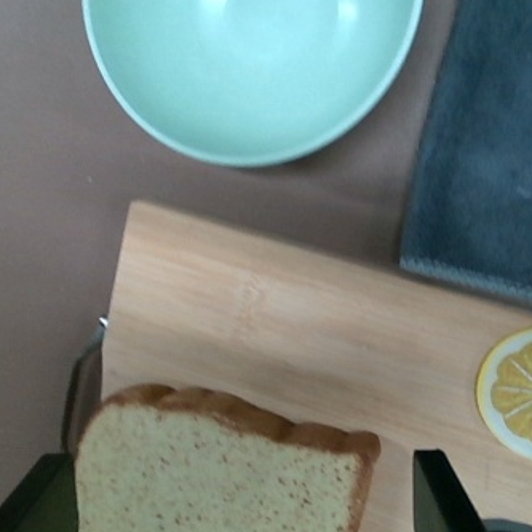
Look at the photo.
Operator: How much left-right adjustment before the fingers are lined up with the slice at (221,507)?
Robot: Just about 1.9 cm to the left.
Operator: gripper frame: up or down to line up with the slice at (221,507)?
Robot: Move down.
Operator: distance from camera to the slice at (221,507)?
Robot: Roughly 29.0 cm.
